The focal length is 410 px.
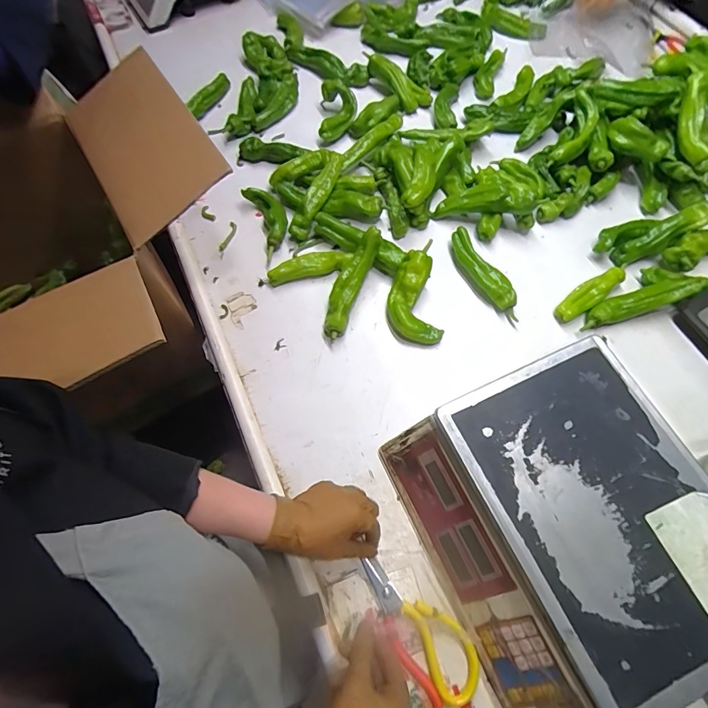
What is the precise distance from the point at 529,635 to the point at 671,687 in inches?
4.69

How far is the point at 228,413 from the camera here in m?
1.093

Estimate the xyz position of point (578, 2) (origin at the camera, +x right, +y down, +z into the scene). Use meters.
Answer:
(0.488, -0.763, 0.890)

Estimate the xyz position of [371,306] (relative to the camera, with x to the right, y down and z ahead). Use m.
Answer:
(0.027, -0.075, 0.647)

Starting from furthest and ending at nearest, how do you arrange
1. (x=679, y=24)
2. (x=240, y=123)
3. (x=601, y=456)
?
(x=679, y=24), (x=240, y=123), (x=601, y=456)

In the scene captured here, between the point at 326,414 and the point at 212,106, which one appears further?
the point at 212,106

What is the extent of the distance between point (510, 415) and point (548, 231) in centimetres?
39.7

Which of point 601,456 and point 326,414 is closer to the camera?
point 601,456

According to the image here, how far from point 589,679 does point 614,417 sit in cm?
25.6

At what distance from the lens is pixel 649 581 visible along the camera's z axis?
0.402 meters

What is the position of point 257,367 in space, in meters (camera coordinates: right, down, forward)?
(-0.143, 0.020, 0.610)

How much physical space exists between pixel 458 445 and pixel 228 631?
0.966 feet

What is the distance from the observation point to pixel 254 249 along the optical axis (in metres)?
0.684

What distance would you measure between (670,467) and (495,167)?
0.545m

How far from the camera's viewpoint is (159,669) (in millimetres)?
193

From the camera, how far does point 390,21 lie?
3.055 ft

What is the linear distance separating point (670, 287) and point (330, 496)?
57.6 cm

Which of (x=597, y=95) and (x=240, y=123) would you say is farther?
(x=240, y=123)

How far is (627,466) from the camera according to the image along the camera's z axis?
0.444 meters

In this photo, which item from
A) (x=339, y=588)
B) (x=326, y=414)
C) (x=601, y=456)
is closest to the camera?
(x=601, y=456)

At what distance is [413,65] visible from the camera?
0.840m

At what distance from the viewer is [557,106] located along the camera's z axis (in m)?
0.743

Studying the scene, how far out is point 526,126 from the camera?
0.762 m
